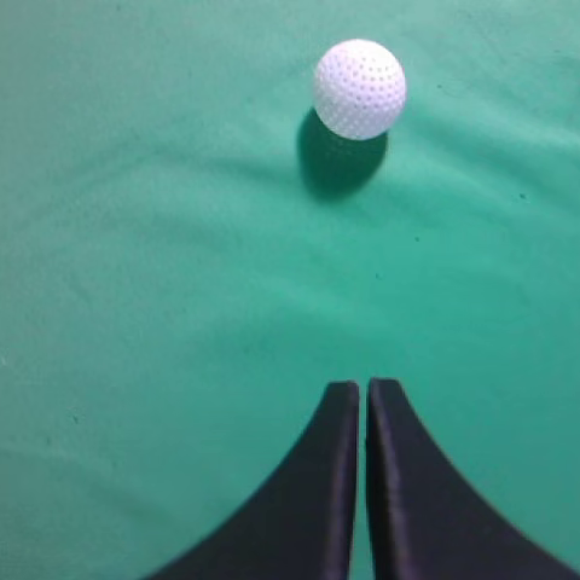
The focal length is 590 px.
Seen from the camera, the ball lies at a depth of 23.8 centimetres.
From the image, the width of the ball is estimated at 3.8 centimetres.
